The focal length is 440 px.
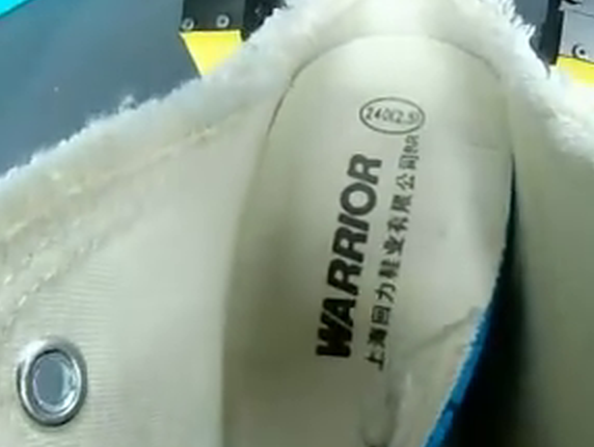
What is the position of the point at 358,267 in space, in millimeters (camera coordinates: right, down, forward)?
(15, 10, 104)

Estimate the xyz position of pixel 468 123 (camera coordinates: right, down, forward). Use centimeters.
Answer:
(4.2, -2.7, 10.4)

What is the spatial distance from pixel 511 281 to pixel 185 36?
0.110m

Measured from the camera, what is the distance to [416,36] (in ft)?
0.381

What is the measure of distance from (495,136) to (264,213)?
0.198 feet

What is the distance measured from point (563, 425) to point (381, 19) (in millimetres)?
115

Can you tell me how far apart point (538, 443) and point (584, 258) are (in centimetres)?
4.0

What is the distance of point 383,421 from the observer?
0.312ft

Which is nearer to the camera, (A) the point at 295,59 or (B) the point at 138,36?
(A) the point at 295,59

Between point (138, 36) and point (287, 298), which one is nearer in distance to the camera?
point (287, 298)

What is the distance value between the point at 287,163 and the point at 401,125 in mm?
30

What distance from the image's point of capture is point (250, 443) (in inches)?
3.80

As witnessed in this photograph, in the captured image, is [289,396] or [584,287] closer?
[584,287]

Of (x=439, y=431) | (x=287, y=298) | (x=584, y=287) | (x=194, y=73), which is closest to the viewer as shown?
(x=584, y=287)

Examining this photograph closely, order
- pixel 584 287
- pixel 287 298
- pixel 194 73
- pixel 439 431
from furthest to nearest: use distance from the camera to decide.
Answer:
pixel 194 73, pixel 287 298, pixel 439 431, pixel 584 287

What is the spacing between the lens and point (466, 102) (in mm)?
105

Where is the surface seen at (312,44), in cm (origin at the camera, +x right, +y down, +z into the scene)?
(0.2, -5.0, 11.6)

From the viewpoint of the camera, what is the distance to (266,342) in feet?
0.344

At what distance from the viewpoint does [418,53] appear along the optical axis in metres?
0.114

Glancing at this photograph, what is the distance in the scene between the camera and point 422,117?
0.355ft

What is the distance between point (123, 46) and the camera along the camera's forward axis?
181 millimetres

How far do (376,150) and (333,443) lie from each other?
0.073 m

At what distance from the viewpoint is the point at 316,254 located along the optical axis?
0.349 ft
